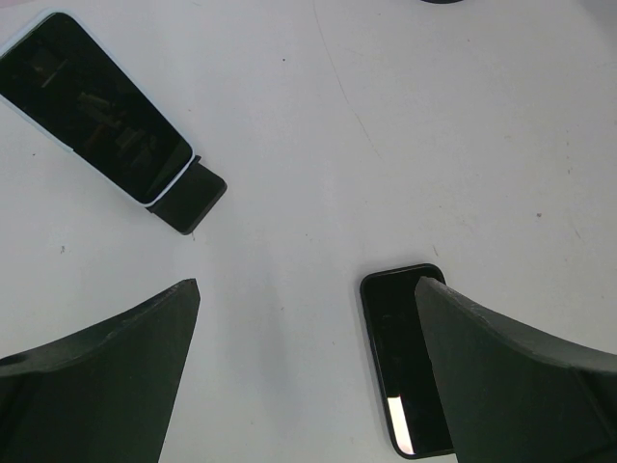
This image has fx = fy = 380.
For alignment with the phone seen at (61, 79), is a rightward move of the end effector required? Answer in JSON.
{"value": false}
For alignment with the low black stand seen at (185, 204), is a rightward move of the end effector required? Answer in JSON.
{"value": false}
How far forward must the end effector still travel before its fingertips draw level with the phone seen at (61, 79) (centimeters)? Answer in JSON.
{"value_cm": 16.7}
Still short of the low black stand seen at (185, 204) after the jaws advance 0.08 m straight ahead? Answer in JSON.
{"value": true}
